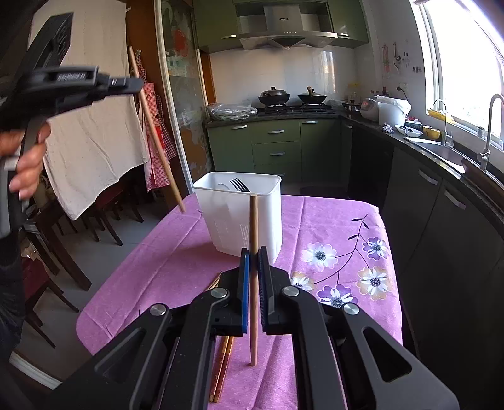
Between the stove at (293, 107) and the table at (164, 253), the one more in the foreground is the table.
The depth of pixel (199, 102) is 163 centimetres.
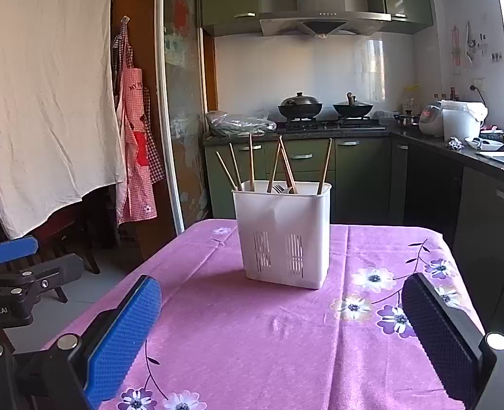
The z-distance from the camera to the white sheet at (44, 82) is 88 centimetres.
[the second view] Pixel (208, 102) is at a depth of 221 centimetres.
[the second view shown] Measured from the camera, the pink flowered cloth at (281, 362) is 32 centimetres away.
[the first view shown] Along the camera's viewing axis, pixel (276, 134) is 171 centimetres out.
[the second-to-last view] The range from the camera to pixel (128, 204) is 220 centimetres.
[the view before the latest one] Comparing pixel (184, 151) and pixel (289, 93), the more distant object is pixel (289, 93).
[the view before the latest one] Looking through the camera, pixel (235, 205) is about 30 centimetres away.
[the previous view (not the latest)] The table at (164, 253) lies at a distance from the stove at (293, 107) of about 186 centimetres.
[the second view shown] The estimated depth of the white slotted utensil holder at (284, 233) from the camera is 44 centimetres.
